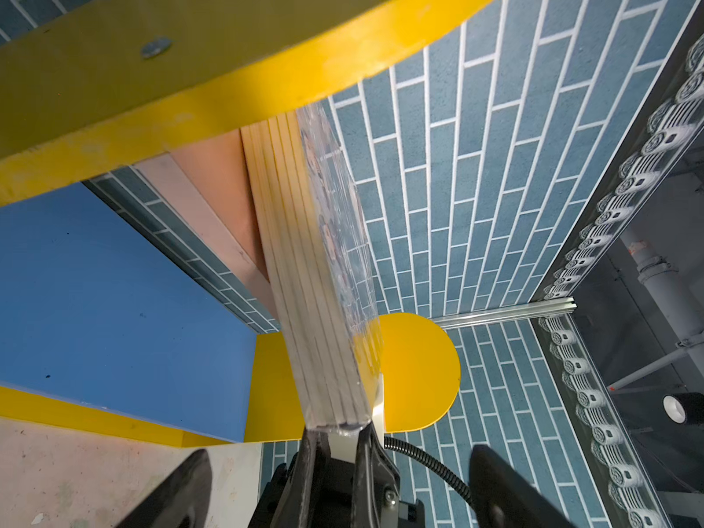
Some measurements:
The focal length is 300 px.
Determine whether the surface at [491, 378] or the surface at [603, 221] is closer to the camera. the surface at [603, 221]
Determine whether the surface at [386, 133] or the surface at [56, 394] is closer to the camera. the surface at [56, 394]
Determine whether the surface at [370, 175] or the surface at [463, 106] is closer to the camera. the surface at [463, 106]
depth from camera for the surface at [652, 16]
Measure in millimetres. approximately 363 mm
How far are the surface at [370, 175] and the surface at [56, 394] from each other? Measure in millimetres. approximately 462 mm
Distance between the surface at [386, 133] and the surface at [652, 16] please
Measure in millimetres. approximately 300 mm
